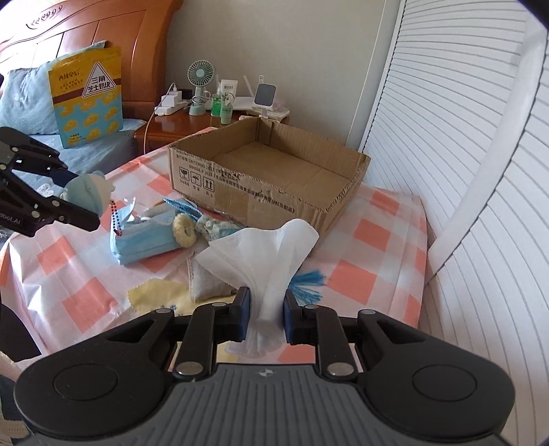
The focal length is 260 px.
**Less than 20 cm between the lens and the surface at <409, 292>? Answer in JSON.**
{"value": false}

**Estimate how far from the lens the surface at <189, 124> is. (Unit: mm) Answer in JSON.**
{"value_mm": 754}

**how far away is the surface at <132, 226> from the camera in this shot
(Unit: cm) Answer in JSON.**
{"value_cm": 25.5}

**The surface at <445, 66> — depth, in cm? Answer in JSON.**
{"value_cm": 37.8}

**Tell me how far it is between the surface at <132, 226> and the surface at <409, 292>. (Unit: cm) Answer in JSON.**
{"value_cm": 34.8}

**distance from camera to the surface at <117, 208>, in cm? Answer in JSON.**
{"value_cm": 34.5}

